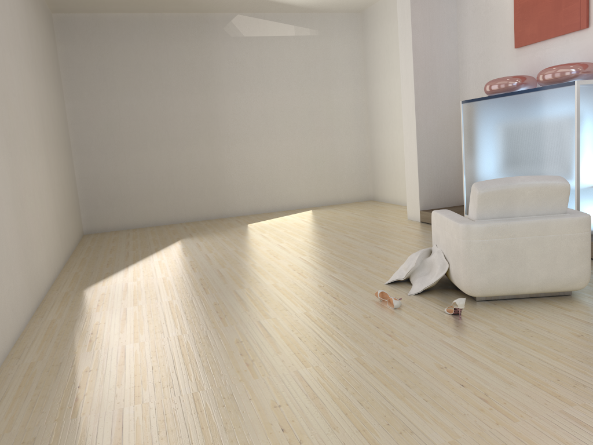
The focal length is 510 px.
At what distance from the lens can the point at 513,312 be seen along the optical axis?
3.38 meters

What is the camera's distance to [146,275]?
5.31 m

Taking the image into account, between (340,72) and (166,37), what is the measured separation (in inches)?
127

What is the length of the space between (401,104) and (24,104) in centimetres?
584

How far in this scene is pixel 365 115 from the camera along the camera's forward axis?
10.0 meters

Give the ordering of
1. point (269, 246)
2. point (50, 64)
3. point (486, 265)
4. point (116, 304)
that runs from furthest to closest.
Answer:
point (50, 64), point (269, 246), point (116, 304), point (486, 265)

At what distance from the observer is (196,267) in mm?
5496

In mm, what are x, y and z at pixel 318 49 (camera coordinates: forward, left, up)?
(9559, -404, 3218)

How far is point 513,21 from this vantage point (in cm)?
601

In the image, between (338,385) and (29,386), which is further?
(29,386)

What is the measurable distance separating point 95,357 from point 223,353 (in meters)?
0.82

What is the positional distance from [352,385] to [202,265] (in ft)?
10.9

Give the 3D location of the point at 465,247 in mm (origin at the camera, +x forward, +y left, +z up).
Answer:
(3529, -1160, -169)

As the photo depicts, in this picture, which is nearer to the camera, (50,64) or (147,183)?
(50,64)

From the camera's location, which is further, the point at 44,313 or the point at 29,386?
the point at 44,313

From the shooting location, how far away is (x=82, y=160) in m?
8.56

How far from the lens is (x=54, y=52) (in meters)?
7.87

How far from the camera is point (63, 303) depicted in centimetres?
450

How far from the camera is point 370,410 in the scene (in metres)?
2.30

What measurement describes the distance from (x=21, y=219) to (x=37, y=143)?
1501 millimetres

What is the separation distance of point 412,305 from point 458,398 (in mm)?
1358

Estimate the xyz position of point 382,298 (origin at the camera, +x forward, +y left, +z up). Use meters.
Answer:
(3.85, -0.64, -0.57)

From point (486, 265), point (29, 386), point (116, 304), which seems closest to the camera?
point (29, 386)
